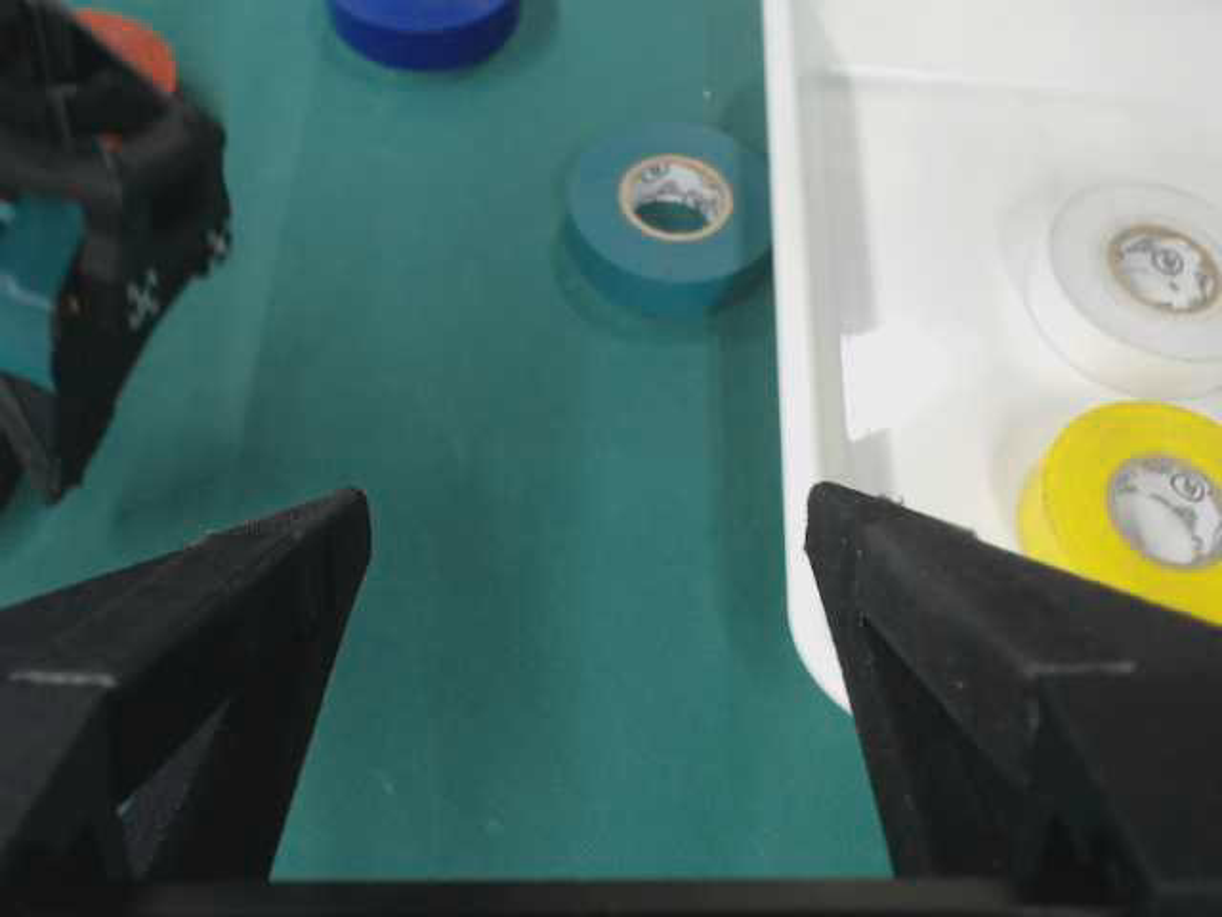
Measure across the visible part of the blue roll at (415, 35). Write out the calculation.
Actual span ~ 6.1 cm
Edges: (340, 35), (510, 35)
Span in the image = 510 - 340 = 170 px
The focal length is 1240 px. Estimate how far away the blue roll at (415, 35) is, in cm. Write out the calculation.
Depth = focal length * actual span / span in the image = 1240 * 6.1 / 170 = 44.5 cm
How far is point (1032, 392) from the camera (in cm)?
38.7
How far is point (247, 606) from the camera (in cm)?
11.6
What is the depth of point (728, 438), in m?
0.373
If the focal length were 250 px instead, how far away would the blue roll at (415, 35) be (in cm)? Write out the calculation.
Depth = focal length * actual span / span in the image = 250 * 6.1 / 170 = 9.0 cm
